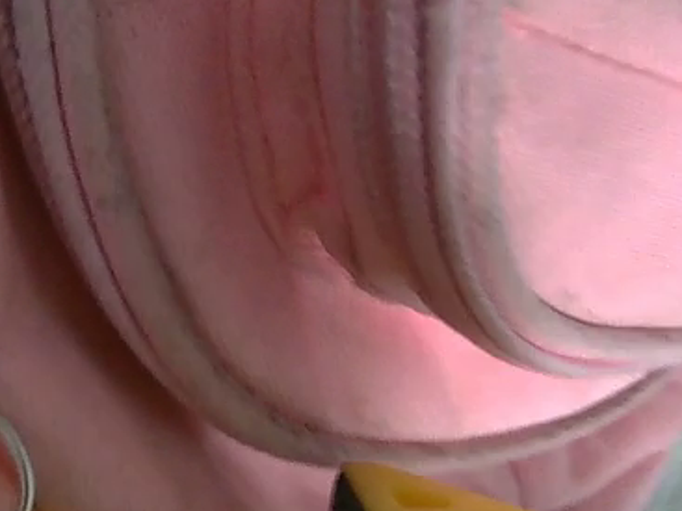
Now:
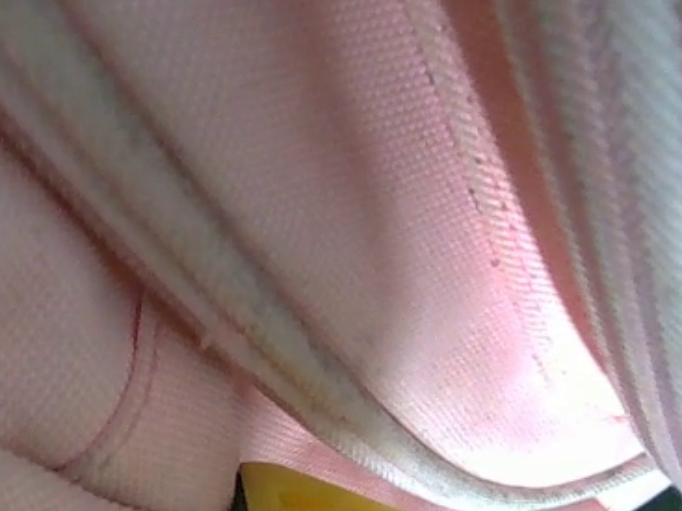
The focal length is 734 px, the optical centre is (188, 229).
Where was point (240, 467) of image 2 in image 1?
on the gripper
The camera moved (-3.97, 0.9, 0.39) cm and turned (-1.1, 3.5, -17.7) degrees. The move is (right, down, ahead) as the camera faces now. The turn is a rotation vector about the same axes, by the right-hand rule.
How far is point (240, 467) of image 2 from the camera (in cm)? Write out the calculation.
Match in image 1: it moves with the camera, so can't triangulate
Depth by eye ≈ 8.7 cm
